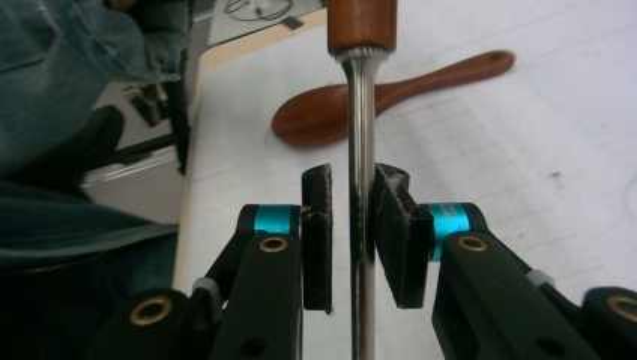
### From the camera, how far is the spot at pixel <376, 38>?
9.2 centimetres.

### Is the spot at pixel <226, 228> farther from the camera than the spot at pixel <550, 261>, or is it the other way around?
The spot at pixel <226, 228>.

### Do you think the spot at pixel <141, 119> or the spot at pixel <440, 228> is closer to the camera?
The spot at pixel <440, 228>.

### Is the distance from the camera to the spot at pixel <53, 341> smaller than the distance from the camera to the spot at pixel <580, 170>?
No.

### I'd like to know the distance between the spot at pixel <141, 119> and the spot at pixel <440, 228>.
185.1 centimetres.

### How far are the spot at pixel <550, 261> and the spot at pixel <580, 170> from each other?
7.1 centimetres.

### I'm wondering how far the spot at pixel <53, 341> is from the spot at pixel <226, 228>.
15.1 centimetres.

